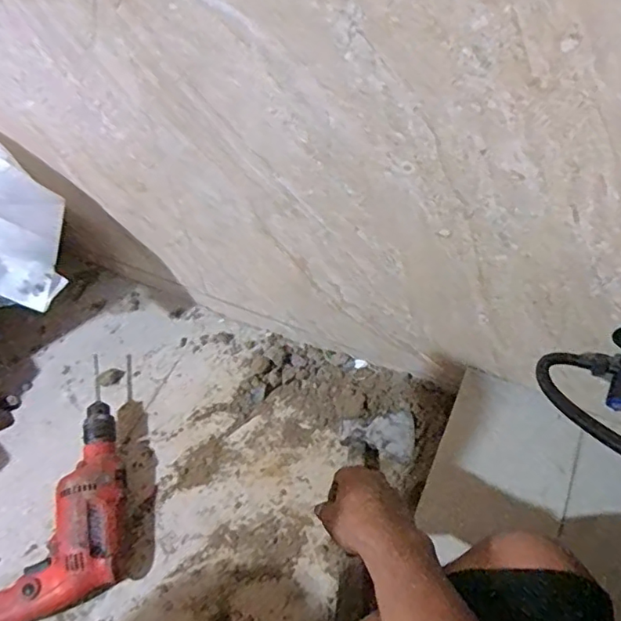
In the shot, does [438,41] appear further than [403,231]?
No

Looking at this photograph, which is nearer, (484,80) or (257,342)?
(484,80)

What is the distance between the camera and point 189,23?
0.520 metres

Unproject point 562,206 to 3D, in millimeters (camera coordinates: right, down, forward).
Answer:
(227, -93, 489)

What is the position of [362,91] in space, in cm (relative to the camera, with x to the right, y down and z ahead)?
(4.7, -18.9, 49.2)

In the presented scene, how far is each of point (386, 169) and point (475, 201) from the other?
0.301 ft

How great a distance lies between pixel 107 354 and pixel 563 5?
76.3 cm

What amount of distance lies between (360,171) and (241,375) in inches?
16.80

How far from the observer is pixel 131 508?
31.00 inches

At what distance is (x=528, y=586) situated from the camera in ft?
1.524

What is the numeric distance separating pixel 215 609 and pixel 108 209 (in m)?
0.548

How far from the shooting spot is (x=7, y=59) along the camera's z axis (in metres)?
0.674

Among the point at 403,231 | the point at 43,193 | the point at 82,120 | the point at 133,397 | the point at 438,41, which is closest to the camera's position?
the point at 438,41

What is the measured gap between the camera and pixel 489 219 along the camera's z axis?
0.538 meters

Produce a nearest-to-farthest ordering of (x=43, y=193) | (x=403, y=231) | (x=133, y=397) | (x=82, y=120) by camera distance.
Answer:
(x=403, y=231), (x=82, y=120), (x=43, y=193), (x=133, y=397)

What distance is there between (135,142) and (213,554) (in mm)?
526

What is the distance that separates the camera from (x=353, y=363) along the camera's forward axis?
2.830 ft

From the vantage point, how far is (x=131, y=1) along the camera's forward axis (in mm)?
531

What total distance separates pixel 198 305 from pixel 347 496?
496 millimetres

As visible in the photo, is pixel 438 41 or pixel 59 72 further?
pixel 59 72

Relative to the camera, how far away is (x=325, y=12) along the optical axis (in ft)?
1.470

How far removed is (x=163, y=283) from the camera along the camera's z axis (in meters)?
0.959

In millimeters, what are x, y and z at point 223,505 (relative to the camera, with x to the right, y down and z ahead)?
(-116, 267, 781)
